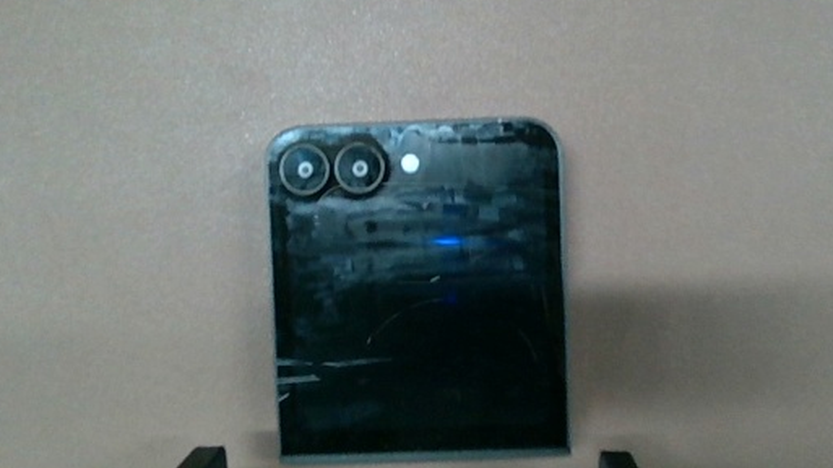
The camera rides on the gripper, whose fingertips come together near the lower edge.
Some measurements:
Distance from the fingertips to the phone: six centimetres.
